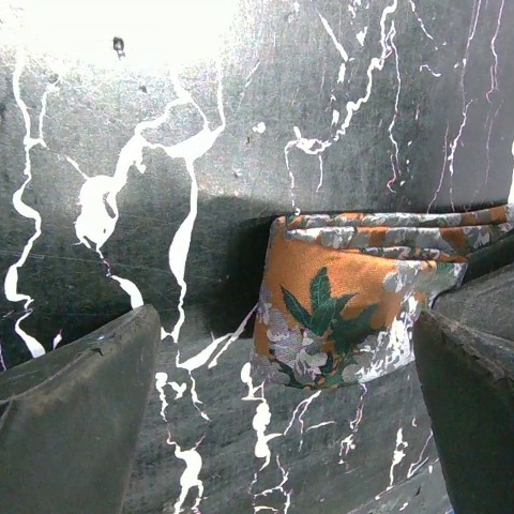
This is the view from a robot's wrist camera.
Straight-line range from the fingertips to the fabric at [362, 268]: 0.029 m.
